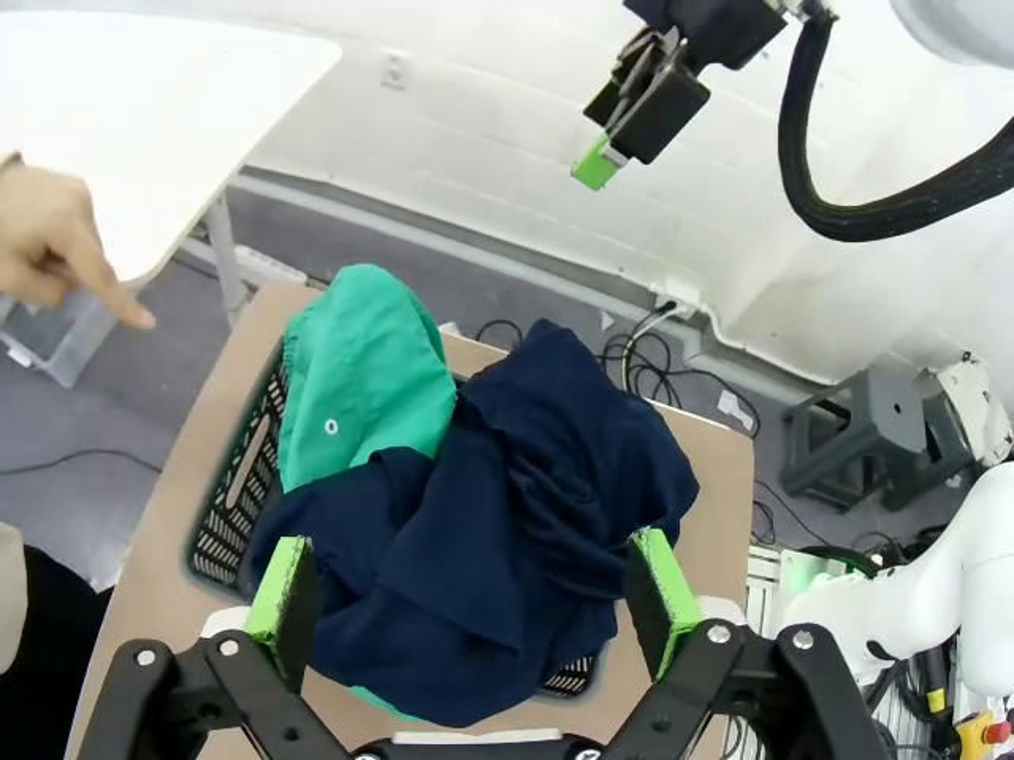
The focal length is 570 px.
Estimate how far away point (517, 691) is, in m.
0.321
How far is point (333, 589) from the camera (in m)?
0.283
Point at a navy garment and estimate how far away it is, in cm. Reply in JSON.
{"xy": [523, 524], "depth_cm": 33.6}
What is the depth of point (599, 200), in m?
1.597
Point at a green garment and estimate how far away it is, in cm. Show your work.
Location: (366, 382)
Edge pixels: (288, 386), (443, 348)
Apparent span = sqrt((443 - 288)^2 + (386 - 348)^2) = 160 px
Actual span ≈ 11.4 cm
Distance from the camera = focal length * actual span / apparent span = 570 * 11.4 / 160 = 40.6 cm
